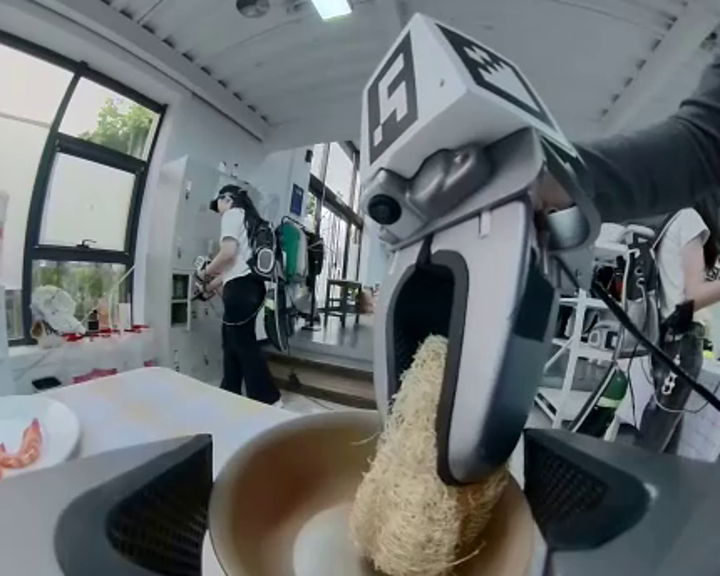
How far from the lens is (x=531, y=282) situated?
0.092m

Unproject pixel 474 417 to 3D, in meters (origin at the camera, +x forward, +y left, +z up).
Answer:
(0.088, -0.046, -0.052)

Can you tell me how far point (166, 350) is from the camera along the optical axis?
1.646m

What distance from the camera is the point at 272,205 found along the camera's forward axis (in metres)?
3.087

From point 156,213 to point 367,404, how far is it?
2302mm

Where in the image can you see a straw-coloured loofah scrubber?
[411,479]

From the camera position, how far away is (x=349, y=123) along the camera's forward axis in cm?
261.3

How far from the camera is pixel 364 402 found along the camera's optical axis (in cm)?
179.1

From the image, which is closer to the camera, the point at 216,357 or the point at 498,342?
the point at 498,342

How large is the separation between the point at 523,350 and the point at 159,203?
8.256 feet

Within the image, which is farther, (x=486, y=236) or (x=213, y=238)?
(x=213, y=238)

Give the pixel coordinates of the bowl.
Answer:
[268, 546]

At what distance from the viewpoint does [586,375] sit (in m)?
1.871

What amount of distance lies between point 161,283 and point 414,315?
2194 mm

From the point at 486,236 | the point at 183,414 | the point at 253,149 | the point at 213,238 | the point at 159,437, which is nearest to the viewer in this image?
the point at 486,236

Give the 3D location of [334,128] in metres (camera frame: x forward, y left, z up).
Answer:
(2.678, 0.313, 1.825)

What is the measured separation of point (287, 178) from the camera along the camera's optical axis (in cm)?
354.8

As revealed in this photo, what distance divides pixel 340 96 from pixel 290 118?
2.472ft

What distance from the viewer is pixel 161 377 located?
25.2cm
